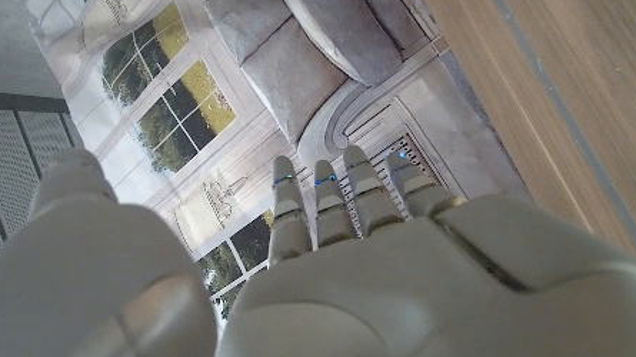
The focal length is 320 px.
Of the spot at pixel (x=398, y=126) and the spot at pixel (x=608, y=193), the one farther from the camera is the spot at pixel (x=398, y=126).
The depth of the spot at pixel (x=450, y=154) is 59.1 cm.
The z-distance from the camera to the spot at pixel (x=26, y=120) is 137.7 cm.
